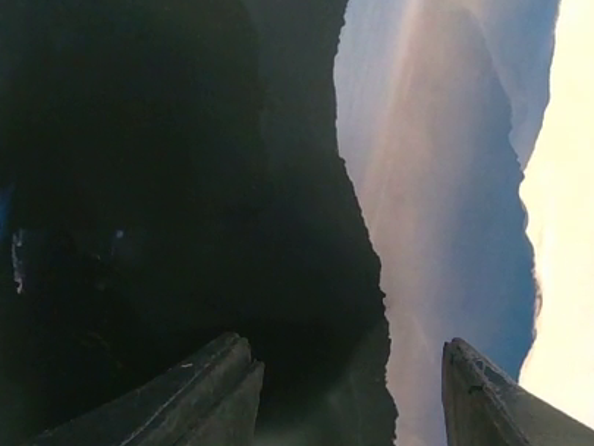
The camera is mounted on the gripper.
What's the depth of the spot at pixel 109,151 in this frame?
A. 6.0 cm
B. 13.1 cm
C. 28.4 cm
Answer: B. 13.1 cm
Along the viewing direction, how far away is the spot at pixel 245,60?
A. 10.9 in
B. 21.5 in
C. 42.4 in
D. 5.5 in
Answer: D. 5.5 in
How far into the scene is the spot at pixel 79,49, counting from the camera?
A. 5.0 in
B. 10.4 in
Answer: A. 5.0 in
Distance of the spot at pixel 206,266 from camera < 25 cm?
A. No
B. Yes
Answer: B. Yes
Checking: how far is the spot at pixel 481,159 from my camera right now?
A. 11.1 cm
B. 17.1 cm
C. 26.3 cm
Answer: B. 17.1 cm
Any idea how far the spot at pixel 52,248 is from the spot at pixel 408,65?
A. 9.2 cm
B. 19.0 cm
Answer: A. 9.2 cm
